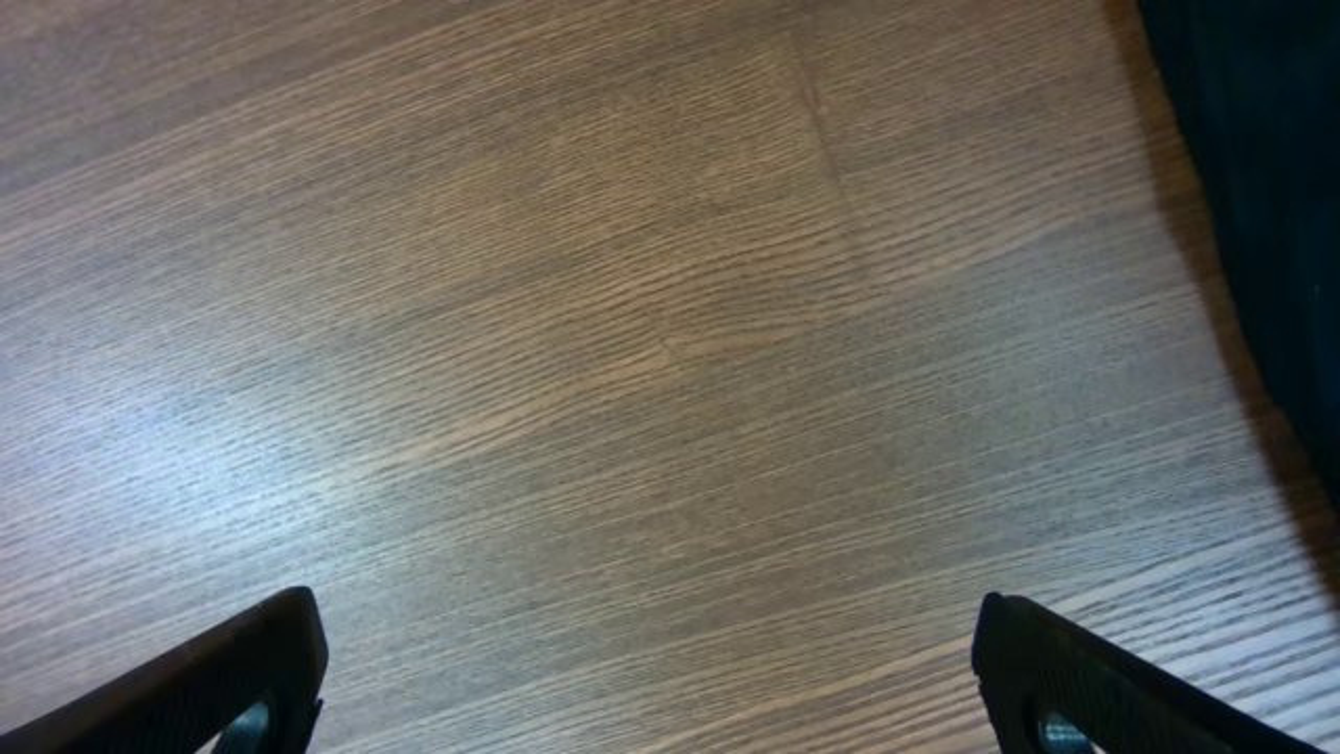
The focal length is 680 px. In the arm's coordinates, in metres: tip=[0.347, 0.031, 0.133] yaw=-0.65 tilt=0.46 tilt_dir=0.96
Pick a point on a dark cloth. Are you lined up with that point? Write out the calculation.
Dark cloth: pixel (1244, 51)
Going straight down, the gripper lands at: (674, 488)
Gap right in the image ~ 0.185 m
Gap up in the image ~ 0.145 m
Image right, in the arm's axes = (cos(yaw), sin(yaw)) = (cos(-0.65), sin(-0.65)) = (0.796, -0.605)
Image up, in the arm's axes = (-sin(yaw), cos(yaw)) = (0.605, 0.796)
Move = gap right * image right + gap up * image up = 0.185 * (0.796, -0.605) + 0.145 * (0.605, 0.796) = (0.235, 0.003) m
New position = tip + move = (0.347, 0.031) + (0.235, 0.003) = (0.582, 0.034) m
Length of the move = sqrt(0.235**2 + 0.003**2) = 0.235 m
Lined up (within 0.02 m)? 0.235 >= 0.02, so no
